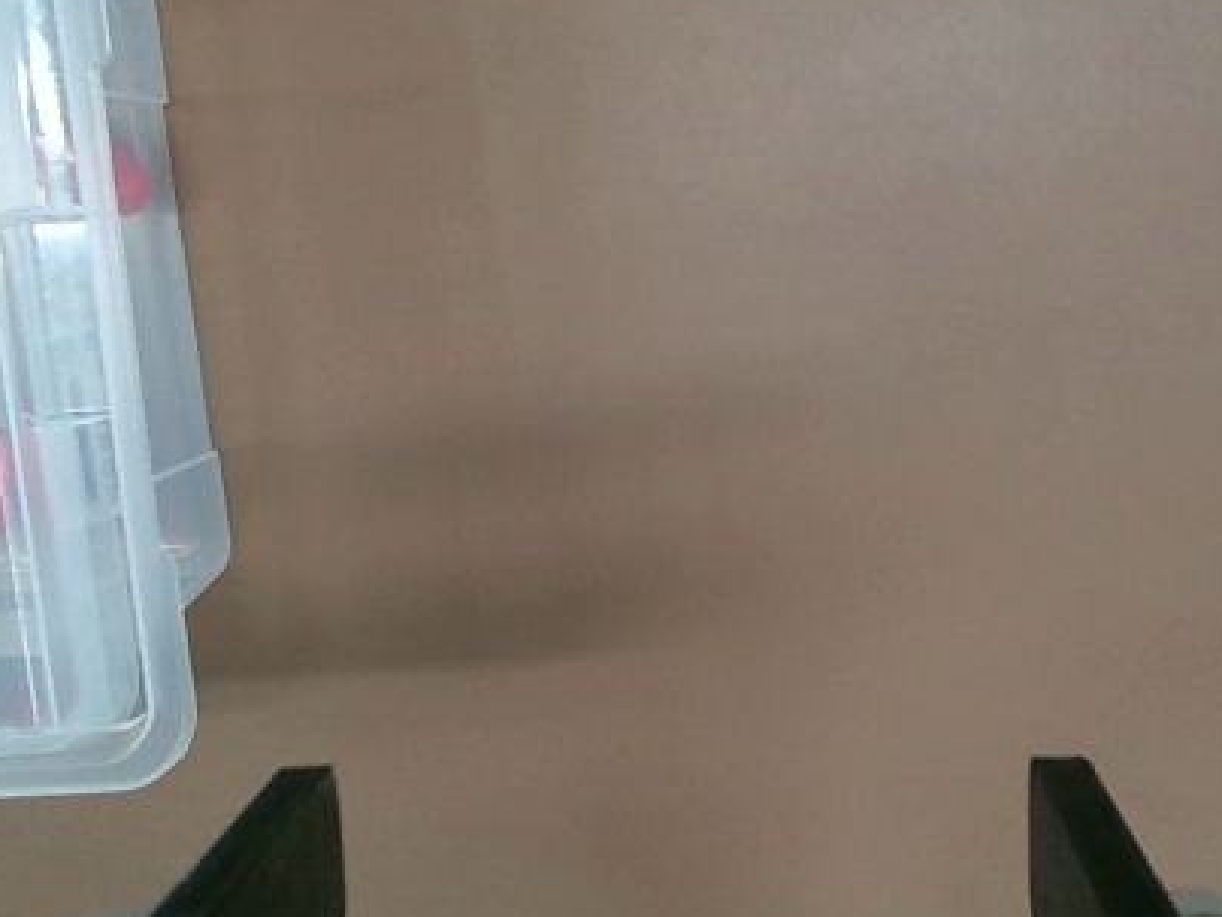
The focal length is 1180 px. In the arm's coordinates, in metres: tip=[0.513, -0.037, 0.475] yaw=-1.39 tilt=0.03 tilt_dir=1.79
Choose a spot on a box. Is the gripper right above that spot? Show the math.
Box: pixel (7, 500)
Where the gripper would land: (763, 363)
Offset right in the picture ≈ -0.313 m
Offset up in the picture ≈ -0.035 m
Picture right, in the arm's axes = (cos(yaw), sin(yaw)) = (cos(-1.39), sin(-1.39)) = (0.180, -0.984)
Picture up, in the arm's axes = (-sin(yaw), cos(yaw)) = (0.984, 0.180)
Move = offset right × picture right + offset up × picture up = -0.313 × (0.180, -0.984) + (-0.035) × (0.984, 0.180) = (-0.091, 0.302) m
Target = tip + move = (0.513, -0.037) + (-0.091, 0.302) = (0.422, 0.265) m
Length of the move = √((-0.091)² + 0.302²) = 0.315 m
Lined up (within 0.02 m)? 0.315 ≥ 0.02, so no
